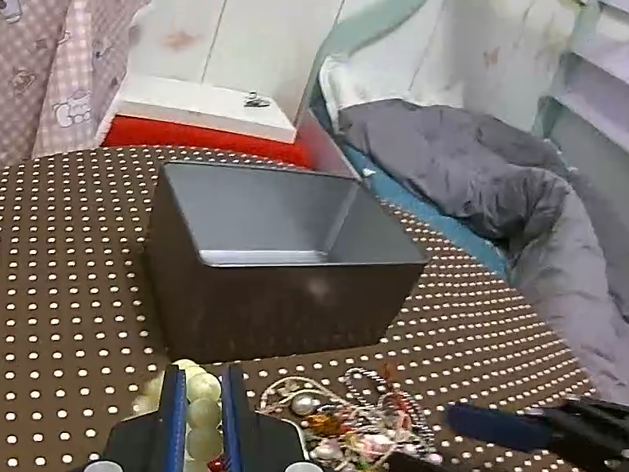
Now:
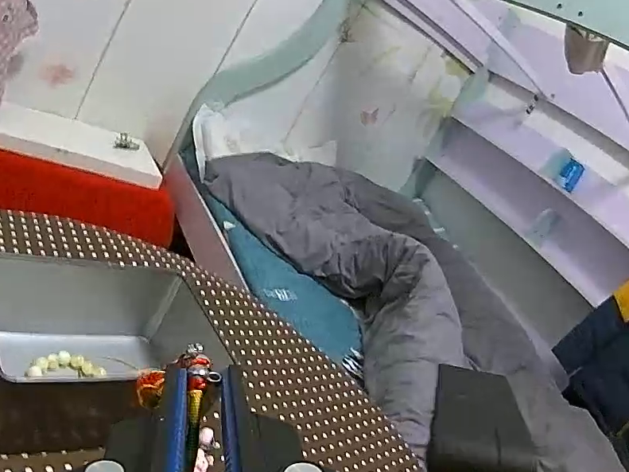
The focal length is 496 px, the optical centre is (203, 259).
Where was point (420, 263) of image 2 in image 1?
[560, 196]
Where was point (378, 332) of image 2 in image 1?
[524, 269]
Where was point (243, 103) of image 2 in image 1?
[366, 51]
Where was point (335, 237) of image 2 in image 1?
[475, 177]
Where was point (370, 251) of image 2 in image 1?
[510, 189]
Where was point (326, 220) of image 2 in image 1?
[464, 161]
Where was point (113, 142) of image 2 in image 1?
[243, 101]
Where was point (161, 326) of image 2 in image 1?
[338, 239]
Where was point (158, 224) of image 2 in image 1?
hidden
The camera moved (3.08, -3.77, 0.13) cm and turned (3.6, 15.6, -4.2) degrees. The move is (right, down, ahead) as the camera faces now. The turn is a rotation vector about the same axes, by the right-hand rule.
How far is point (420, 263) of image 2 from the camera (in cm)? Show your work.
In image 1: (560, 196)
Lens distortion: too large to triangulate
Depth: about 104.6 cm
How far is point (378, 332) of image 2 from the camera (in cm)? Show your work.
In image 1: (524, 269)
Lens distortion: too large to triangulate
Depth: about 106.0 cm
